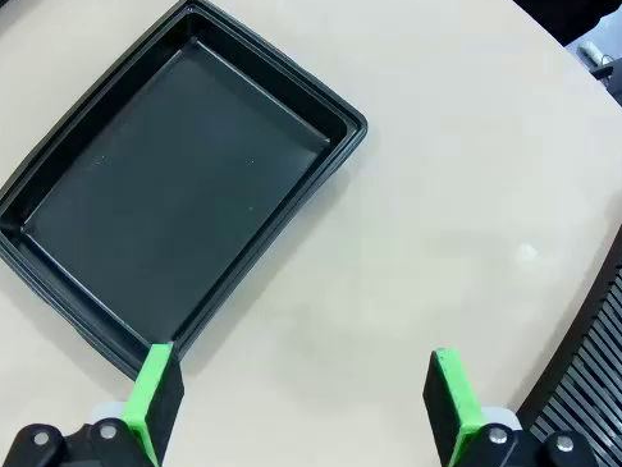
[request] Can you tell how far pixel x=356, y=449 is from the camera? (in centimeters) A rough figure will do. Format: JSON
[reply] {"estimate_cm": 26}
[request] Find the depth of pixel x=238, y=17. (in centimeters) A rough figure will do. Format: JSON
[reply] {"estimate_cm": 28}
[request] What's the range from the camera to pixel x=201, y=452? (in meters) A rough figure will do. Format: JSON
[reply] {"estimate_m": 0.24}
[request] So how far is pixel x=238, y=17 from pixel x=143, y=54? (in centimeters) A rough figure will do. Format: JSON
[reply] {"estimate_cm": 8}
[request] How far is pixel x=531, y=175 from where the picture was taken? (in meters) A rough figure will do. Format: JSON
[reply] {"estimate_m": 0.31}
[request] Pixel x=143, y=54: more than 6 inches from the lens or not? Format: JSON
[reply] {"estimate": true}
